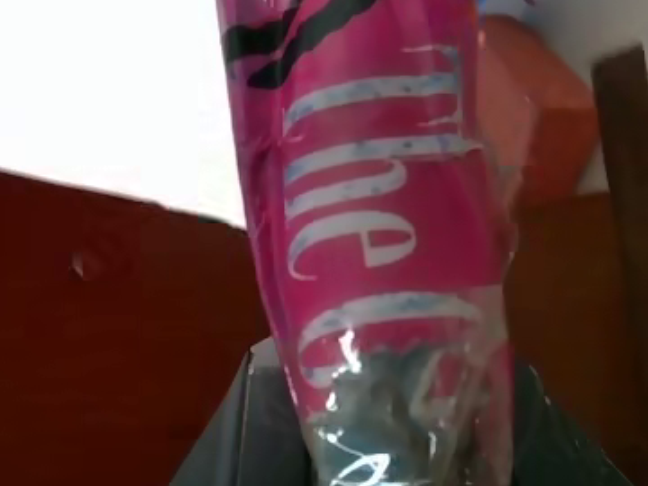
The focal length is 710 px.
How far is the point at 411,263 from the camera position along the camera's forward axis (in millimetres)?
61

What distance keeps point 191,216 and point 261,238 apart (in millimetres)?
159

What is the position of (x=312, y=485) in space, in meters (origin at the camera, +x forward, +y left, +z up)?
(0.062, 0.001, -0.022)

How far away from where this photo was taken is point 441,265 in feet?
0.201

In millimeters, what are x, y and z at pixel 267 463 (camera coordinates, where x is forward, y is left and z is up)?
(64, 5, -21)

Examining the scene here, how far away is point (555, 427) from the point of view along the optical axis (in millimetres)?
70

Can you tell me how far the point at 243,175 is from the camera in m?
0.071

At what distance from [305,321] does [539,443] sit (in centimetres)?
2.7

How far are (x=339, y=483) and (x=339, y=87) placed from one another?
34mm

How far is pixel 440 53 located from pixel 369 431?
34mm

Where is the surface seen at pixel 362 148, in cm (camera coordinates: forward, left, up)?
(6.2, -0.3, 0.8)

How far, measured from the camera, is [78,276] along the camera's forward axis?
185mm

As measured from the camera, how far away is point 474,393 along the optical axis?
6.1cm

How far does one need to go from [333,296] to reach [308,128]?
1.5 centimetres

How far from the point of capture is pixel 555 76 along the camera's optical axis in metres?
0.451

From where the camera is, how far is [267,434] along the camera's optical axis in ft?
0.222

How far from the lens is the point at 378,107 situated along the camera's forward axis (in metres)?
0.063
